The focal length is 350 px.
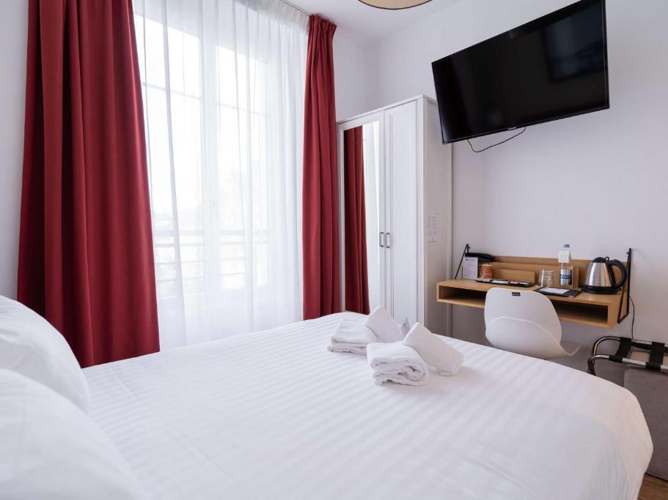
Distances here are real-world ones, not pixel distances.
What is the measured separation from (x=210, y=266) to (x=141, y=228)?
0.53 metres

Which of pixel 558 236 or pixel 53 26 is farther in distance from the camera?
pixel 558 236

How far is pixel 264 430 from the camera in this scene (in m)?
0.97

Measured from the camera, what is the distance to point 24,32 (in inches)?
76.7

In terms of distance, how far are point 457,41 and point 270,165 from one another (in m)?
1.88

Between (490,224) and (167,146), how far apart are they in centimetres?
245

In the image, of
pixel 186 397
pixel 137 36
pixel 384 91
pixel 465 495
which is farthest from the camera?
pixel 384 91

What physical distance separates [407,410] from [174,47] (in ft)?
8.71

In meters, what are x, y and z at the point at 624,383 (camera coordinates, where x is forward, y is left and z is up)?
(1.75, -1.48, -0.68)

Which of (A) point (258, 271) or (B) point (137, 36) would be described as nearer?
(B) point (137, 36)

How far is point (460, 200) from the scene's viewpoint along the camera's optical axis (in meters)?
2.96

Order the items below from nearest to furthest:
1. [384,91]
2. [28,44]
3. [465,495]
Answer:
[465,495] → [28,44] → [384,91]

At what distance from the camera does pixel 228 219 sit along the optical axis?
2686 mm

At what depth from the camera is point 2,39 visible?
1.89 m

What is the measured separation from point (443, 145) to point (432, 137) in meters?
0.16

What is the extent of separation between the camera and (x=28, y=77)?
1934 millimetres

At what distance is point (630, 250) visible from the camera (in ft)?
6.92

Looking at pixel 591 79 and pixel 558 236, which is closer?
pixel 591 79

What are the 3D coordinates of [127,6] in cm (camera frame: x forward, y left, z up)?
(217, 124, 147)

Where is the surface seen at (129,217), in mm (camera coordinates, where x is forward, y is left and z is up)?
(2218, 1255, 199)

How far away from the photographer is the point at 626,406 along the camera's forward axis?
1.09m

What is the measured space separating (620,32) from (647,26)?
0.42ft

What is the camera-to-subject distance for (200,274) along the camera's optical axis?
255 centimetres
